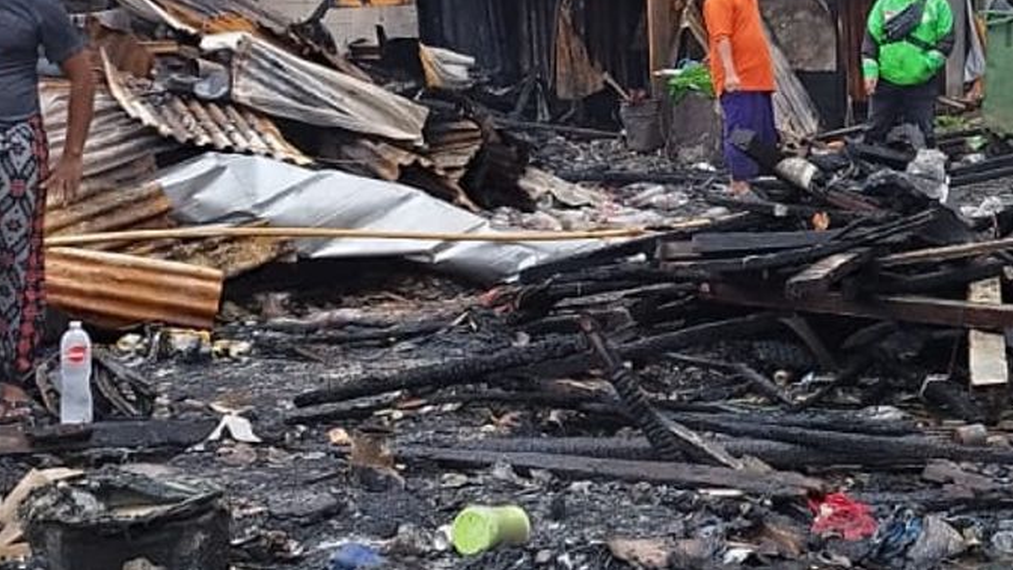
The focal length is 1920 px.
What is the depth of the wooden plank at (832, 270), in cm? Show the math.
Edges: (786, 294), (869, 253)
True span ≈ 32.9 cm
Span in the image = √((869 - 786)² + (294 - 253)²) = 93 px
Depth = focal length × true span / span in the image = 1920 × 32.9 / 93 = 679.2 cm
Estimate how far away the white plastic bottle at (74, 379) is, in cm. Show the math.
Edges: (74, 320), (76, 425)
True span ≈ 32.1 cm
Span in the image = √((76 - 74)² + (425 - 320)²) = 105 px
Depth = focal length × true span / span in the image = 1920 × 32.1 / 105 = 587.0 cm
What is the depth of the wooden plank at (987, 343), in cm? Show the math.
Edges: (981, 280), (990, 387)
True span ≈ 37.4 cm
Span in the image = √((990 - 981)² + (387 - 280)²) = 107 px
Depth = focal length × true span / span in the image = 1920 × 37.4 / 107 = 671.1 cm
